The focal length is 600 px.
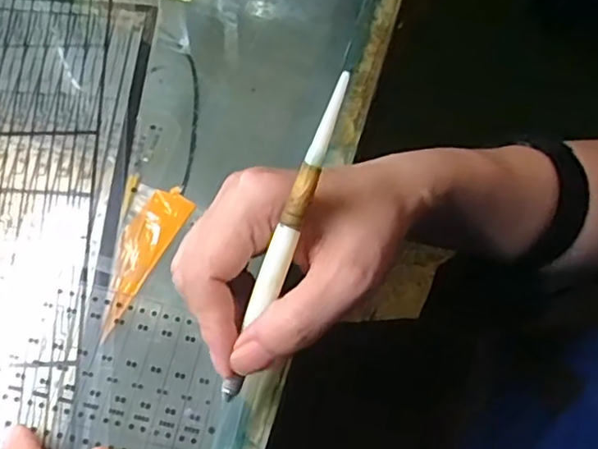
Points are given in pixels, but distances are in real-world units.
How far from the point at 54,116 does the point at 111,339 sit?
12.9cm

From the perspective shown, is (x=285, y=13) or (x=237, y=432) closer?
(x=237, y=432)

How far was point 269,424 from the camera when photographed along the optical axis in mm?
263

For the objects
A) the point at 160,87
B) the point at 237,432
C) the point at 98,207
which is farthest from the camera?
the point at 160,87

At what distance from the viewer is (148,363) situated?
0.872ft

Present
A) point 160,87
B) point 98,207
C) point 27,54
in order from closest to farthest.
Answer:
1. point 98,207
2. point 27,54
3. point 160,87

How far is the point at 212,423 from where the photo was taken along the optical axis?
0.844 ft

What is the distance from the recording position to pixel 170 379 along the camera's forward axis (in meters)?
0.264

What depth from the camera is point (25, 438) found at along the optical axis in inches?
9.18

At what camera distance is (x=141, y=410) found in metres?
0.257

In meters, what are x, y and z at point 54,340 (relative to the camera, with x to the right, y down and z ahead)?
(-0.109, 0.052, 0.265)

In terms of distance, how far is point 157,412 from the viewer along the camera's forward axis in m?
0.257

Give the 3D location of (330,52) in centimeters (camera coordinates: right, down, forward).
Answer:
(3.0, -16.4, 57.8)

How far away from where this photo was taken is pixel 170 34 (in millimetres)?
561

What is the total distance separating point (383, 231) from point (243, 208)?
0.059 metres

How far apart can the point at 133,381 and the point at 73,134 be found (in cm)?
13.6

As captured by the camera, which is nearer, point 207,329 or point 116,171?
point 207,329

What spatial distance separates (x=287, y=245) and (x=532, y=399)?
0.284 m

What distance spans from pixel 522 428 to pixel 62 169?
34.9 centimetres

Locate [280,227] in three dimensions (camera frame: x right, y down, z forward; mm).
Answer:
(-7, 1, 230)

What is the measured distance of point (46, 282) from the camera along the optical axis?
0.276m

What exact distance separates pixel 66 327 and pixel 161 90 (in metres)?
0.334

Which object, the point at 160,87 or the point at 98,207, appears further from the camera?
the point at 160,87
